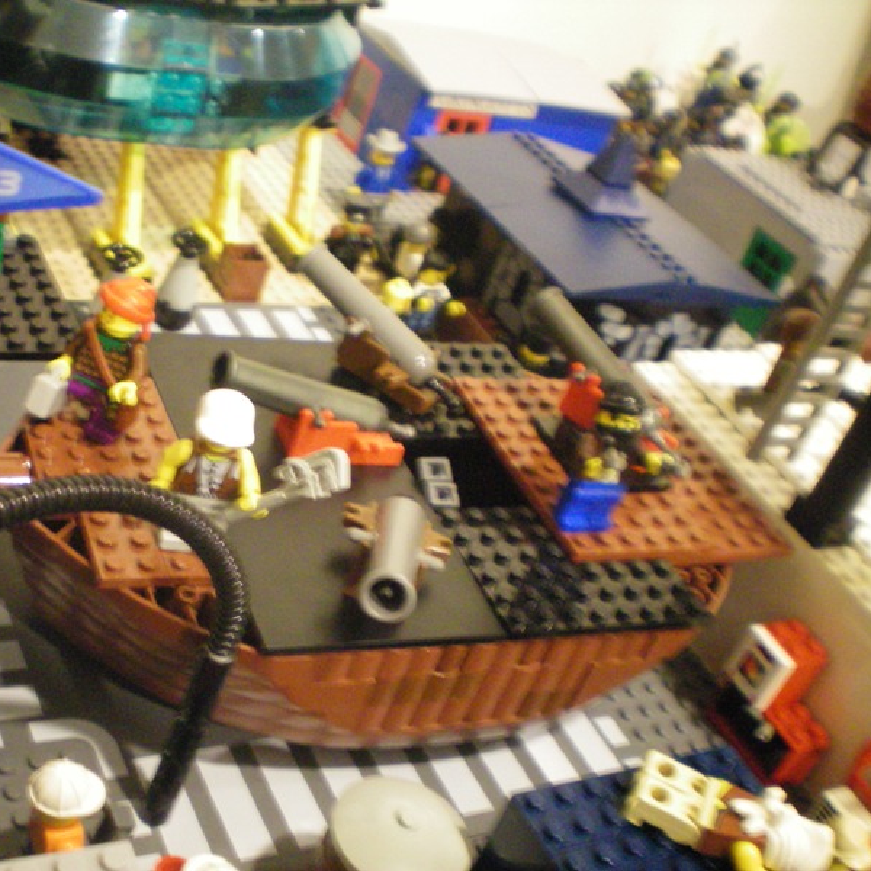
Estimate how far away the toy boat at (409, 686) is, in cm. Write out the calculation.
Edge pixels: (21, 428), (610, 692)
Real size ≈ 18.6 cm
Apparent size = √((610 − 21)² + (692 − 428)²) = 645 px
Focal length ≈ 1270 px
Depth = focal length × real size ÷ apparent size = 1270 × 18.6 ÷ 645 = 36.6 cm
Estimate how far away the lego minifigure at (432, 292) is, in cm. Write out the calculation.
Edge pixels: (449, 257), (411, 328)
Real size ≈ 3.2 cm
Apparent size = √((449 − 411)² + (328 − 257)²) = 81 px
Depth = focal length × real size ÷ apparent size = 1270 × 3.2 ÷ 81 = 50.2 cm
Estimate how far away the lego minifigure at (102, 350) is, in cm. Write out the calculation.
Edge pixels: (117, 277), (87, 440)
Real size ≈ 4.1 cm
Apparent size = √((117 − 87)² + (440 − 277)²) = 166 px
Depth = focal length × real size ÷ apparent size = 1270 × 4.1 ÷ 166 = 31.4 cm
